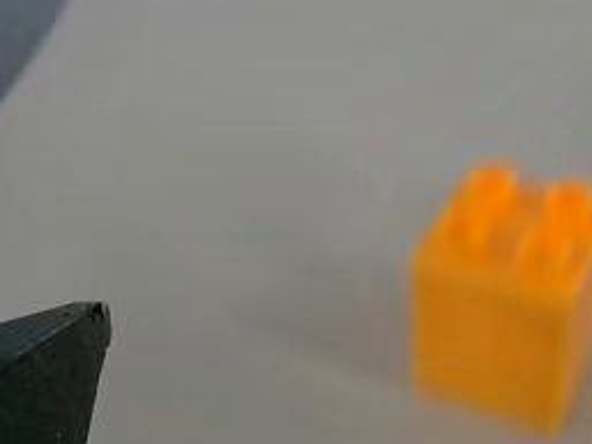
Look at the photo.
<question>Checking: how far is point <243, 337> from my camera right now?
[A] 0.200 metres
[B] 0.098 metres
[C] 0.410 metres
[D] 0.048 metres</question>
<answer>A</answer>
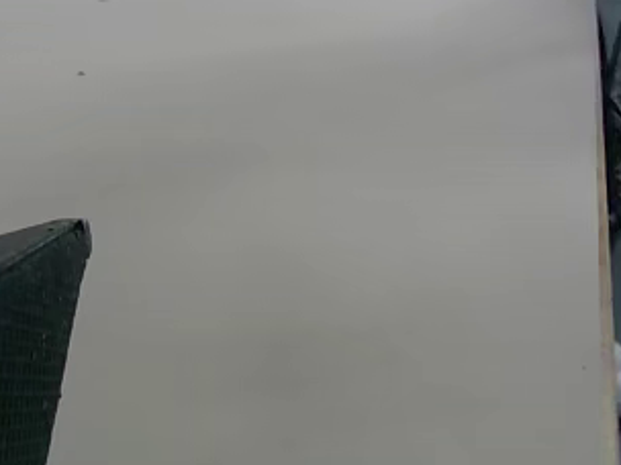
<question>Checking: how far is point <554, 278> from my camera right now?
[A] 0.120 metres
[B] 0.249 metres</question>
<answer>B</answer>
